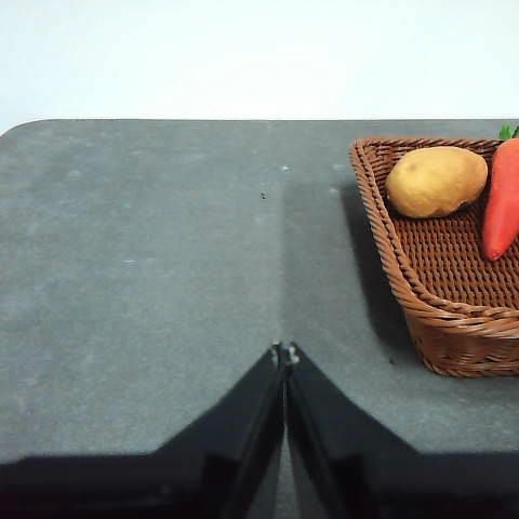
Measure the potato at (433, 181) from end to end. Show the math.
Physical size ≈ 8.7 cm
Endpoints: (386, 185), (485, 178)
Apparent size = √((485 - 386)² + (185 - 178)²) = 99 px
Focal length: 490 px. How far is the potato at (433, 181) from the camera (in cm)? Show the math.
Distance from the camera = focal length · physical size / apparent size = 490 · 8.7 / 99 = 43.1 cm
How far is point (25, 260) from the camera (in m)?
0.384
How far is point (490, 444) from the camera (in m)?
0.252
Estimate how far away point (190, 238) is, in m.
0.421
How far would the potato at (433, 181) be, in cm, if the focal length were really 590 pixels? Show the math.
Distance from the camera = focal length · physical size / apparent size = 590 · 8.7 / 99 = 51.8 cm
